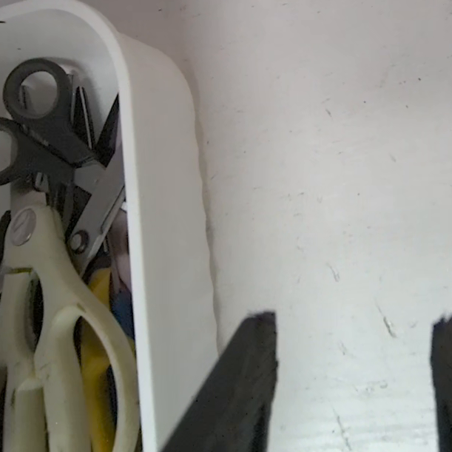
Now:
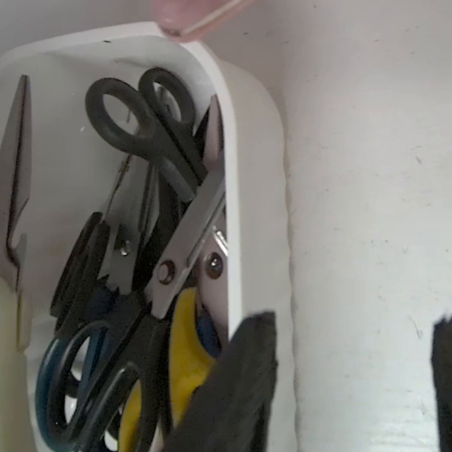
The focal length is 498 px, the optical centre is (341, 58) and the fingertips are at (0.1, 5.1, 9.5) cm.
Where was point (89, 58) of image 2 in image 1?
out of view
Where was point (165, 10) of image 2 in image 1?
out of view
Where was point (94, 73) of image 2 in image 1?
out of view
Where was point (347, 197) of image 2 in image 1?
[262, 156]
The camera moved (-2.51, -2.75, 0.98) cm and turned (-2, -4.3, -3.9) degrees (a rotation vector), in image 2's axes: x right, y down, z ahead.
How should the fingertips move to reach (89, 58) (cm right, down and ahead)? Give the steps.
Same point in image 1: out of view, so can't triangulate
Depth by eye: about 24.2 cm
Right of the camera = (x - centre x) * depth / focal length = (89 - 341) * 24.2 / 498 = -12.2 cm
Down from the camera = (y - centre y) * depth / focal length = (58 - 58) * 24.2 / 498 = 0.0 cm
From the fingertips = (right, down, depth) - fingertips = (-12.2, 0.0, 24.2) - (0.1, 5.1, 9.5) = (-12.3, -5.1, 14.7) cm
Would closing now pinch that exact spot? no
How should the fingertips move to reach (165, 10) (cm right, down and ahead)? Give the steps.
Same point in image 1: out of view, so can't triangulate
Depth by eye: about 10.1 cm
Right of the camera = (x - centre x) * depth / focal length = (165 - 341) * 10.1 / 498 = -3.6 cm
Down from the camera = (y - centre y) * depth / focal length = (10 - 58) * 10.1 / 498 = -1.0 cm
From the fingertips = (right, down, depth) - fingertips = (-3.6, -1.0, 10.1) - (0.1, 5.1, 9.5) = (-3.7, -6.1, 0.6) cm
Would closing now pinch that exact spot? no
